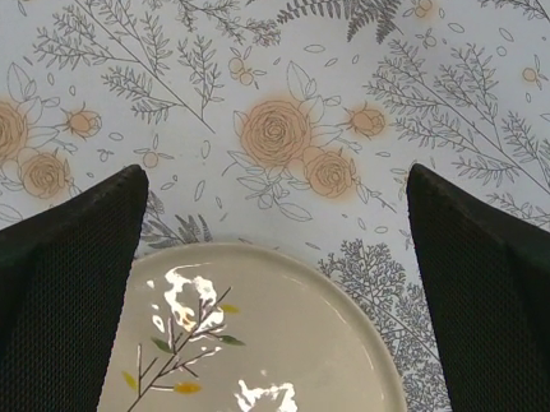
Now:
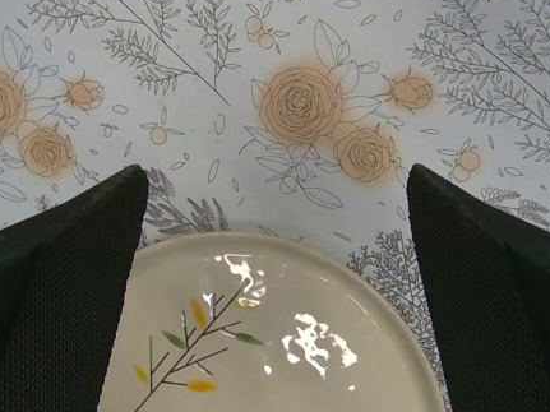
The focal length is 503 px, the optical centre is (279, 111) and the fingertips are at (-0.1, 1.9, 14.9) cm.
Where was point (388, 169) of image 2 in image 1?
[350, 186]
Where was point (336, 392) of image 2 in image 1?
[311, 388]
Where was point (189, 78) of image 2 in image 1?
[179, 109]
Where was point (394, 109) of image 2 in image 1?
[354, 135]
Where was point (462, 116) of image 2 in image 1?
[409, 141]
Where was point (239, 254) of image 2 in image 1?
[222, 263]
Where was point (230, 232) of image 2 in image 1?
[215, 243]
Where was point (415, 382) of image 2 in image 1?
[380, 374]
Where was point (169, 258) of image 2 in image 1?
[158, 268]
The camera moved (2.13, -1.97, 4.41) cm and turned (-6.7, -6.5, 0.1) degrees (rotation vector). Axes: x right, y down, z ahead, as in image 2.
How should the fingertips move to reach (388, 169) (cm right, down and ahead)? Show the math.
Same point in image 1: (350, 186)
Lens distortion: small
With the camera's turn undone = (350, 186) rotated by (6.7, 6.5, -0.1) degrees = (408, 127)
Shift in y = 127 - 169 = -42 px
Pixels from centre = 127 - 111 = 16 px
Depth = (focal length × move down - pixels from centre × move ahead) / shift = (503 × (-1.97) - 16 × 4.41) / (-42) = (-990.91 - 70.56) / (-42) = -1061.47 / (-42) = 25.3 cm
Right of the camera = (x - centre x) × depth / focal length = (388 - 279) × 25.3 / 503 = 5.5 cm
Down from the camera = (y - centre y) × depth / focal length = (169 - 111) × 25.3 / 503 = 2.9 cm
From the fingertips = (right, down, depth) - fingertips = (5.5, 2.9, 25.3) - (-0.1, 1.9, 14.9) = (5.6, 1.0, 10.4) cm
Between the fingers? no
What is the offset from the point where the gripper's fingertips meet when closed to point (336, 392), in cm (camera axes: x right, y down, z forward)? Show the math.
Same point in image 1: (311, 388)
Lens distortion: small
With the camera's turn undone = (311, 388) rotated by (6.7, 6.5, -0.1) degrees = (366, 319)
Shift in y = 319 - 392 = -73 px
Pixels from centre = 319 - 111 = 208 px
Depth = (focal length × move down - pixels from centre × move ahead) / shift = (503 × (-1.97) - 208 × 4.41) / (-73) = (-990.91 - 917.28) / (-73) = -1908.19 / (-73) = 26.1 cm
Right of the camera ≈ 3.0 cm
Down from the camera ≈ 14.7 cm
From the fingertips = (right, down, depth) - fingertips = (3.0, 14.7, 26.1) - (-0.1, 1.9, 14.9) = (3.1, 12.8, 11.2) cm
Between the fingers? no
